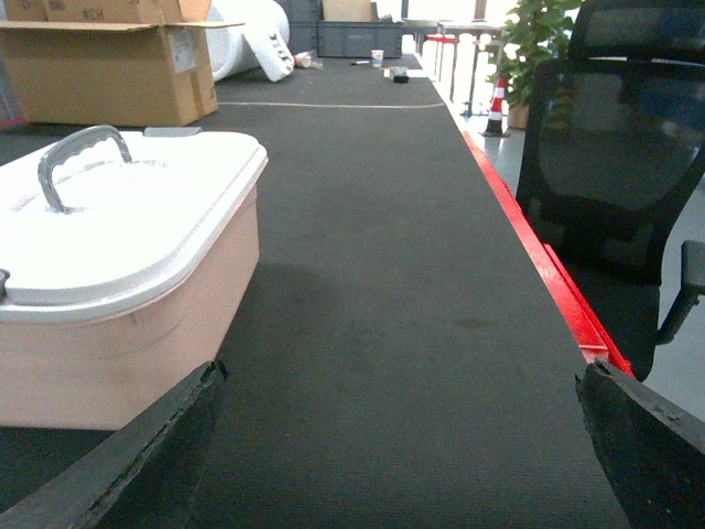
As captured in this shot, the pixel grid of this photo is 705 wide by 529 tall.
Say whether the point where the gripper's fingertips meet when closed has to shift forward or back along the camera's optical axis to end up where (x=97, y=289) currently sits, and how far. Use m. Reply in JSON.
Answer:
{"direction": "forward", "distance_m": 0.143}

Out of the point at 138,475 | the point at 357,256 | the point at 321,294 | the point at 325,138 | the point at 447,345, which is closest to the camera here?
the point at 138,475

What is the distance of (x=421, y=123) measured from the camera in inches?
49.83

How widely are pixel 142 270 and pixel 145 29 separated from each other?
1069 millimetres

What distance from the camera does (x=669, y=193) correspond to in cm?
114.6

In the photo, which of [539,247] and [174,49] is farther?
[174,49]

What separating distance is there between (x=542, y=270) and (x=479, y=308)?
13.4cm

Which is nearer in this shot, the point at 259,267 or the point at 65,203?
the point at 65,203

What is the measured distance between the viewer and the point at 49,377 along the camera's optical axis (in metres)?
0.292

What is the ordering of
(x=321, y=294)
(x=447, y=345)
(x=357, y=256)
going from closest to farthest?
(x=447, y=345) < (x=321, y=294) < (x=357, y=256)

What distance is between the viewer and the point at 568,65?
120.4cm

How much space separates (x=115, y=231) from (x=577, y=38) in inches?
50.00

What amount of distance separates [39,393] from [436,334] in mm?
338

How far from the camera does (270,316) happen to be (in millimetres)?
478

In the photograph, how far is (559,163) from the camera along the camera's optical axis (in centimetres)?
129.6

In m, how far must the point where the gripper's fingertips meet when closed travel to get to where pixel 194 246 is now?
0.238

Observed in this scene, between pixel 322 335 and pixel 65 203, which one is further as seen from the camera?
pixel 322 335

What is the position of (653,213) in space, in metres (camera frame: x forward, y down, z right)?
(1.177, -0.166, 0.788)

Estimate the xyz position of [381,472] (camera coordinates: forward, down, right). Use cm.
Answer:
(32.7, 14.6, 1.6)

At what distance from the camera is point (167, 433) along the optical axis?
8.0 cm

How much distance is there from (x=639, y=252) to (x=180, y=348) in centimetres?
128.1

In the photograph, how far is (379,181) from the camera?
0.857 meters

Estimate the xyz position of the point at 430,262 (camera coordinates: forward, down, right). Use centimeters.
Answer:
(58.6, -1.6, 9.3)

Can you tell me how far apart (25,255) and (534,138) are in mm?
1338

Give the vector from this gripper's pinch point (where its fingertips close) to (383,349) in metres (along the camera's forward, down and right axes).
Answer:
(0.334, 0.051, 0.015)

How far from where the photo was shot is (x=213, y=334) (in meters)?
0.391

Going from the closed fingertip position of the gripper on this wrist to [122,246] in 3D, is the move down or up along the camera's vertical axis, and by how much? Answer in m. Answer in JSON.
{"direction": "up", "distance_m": 0.041}
